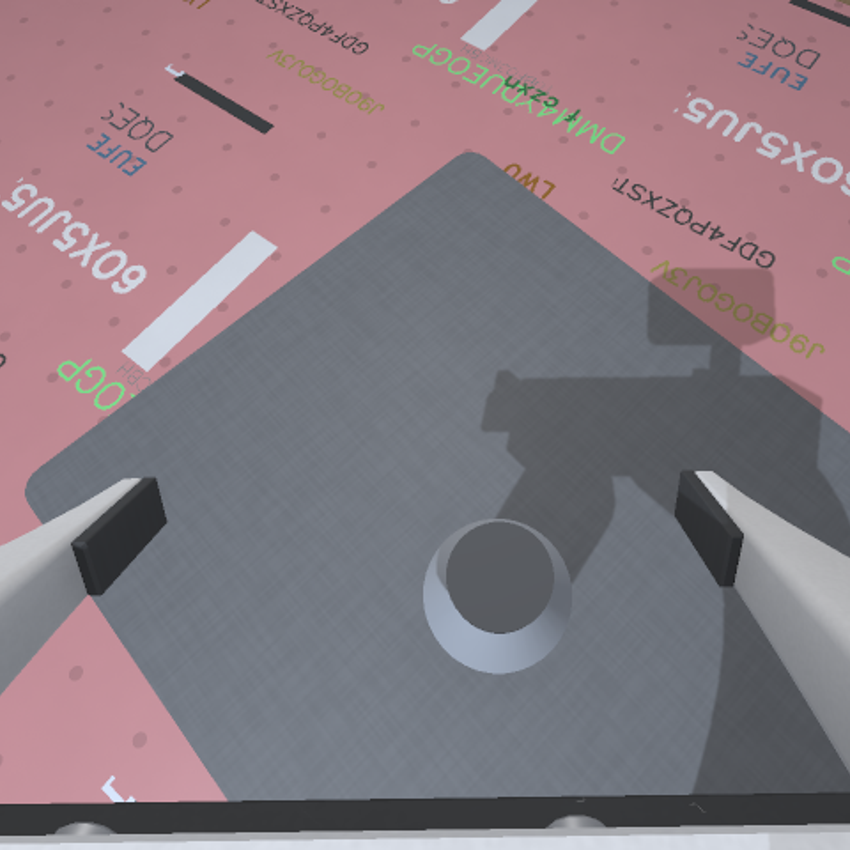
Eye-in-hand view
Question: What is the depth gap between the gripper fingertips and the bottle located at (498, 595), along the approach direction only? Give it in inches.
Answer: 1.1 in

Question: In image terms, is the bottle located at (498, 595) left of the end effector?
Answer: no

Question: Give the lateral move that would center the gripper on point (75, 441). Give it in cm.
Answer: 24.0 cm left

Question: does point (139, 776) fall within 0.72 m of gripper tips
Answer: yes

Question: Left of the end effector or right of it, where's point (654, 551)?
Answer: right

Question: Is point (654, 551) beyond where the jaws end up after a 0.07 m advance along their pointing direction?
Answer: yes

